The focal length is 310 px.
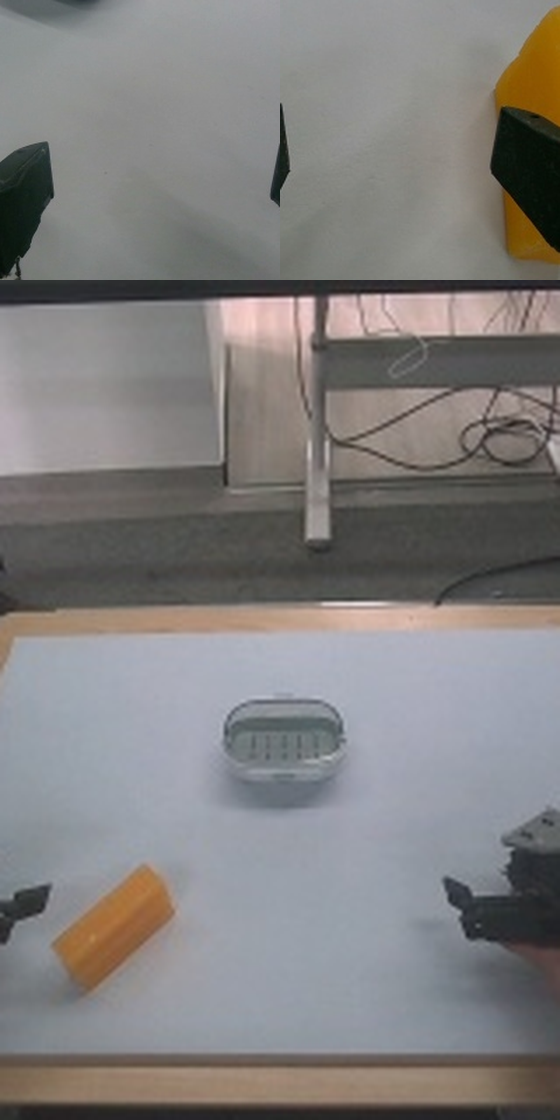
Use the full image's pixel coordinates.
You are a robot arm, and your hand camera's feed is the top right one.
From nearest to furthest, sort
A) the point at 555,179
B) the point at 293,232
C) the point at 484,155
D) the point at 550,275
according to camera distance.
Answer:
the point at 555,179, the point at 293,232, the point at 550,275, the point at 484,155

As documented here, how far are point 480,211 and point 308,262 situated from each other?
0.090 meters

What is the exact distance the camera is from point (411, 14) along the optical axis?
226 millimetres

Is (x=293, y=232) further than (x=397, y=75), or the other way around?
(x=397, y=75)

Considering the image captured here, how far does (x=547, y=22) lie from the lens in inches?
6.11

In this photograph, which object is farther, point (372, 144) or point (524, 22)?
point (524, 22)

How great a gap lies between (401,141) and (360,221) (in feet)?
0.167

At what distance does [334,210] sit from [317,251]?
21mm

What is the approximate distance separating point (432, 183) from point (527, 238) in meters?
0.051

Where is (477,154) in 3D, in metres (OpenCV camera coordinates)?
(0.032, 0.008, 0.184)

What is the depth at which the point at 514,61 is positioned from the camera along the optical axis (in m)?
0.183

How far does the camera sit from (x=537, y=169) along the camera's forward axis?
0.301 ft

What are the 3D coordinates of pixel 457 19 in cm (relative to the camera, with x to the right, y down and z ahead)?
(2.8, -9.1, 23.5)

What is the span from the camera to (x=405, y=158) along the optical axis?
172 millimetres

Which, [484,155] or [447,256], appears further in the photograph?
[484,155]

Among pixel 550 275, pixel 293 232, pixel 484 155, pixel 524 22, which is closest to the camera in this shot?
pixel 293 232

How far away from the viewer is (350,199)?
6.02 inches

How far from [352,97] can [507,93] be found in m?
0.091

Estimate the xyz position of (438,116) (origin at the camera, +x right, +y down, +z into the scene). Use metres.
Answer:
(0.010, -0.015, 0.190)

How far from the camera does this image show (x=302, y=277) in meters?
0.131

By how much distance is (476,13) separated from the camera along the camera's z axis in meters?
0.242

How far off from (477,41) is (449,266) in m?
0.155

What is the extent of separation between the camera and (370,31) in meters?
0.209
